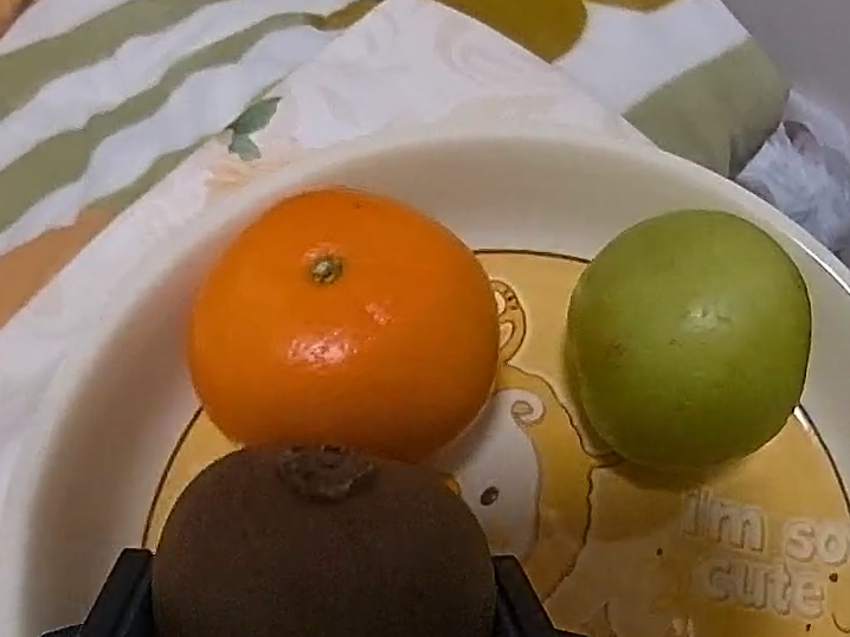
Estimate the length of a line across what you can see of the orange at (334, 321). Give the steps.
Real size ≈ 5.6 cm
Edges: (189, 306), (499, 338)
Size in pixels = √((499 - 189)² + (338 - 306)²) = 312 px
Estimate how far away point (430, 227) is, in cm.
12.9
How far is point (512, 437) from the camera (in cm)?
15.4
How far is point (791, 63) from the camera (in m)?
0.53
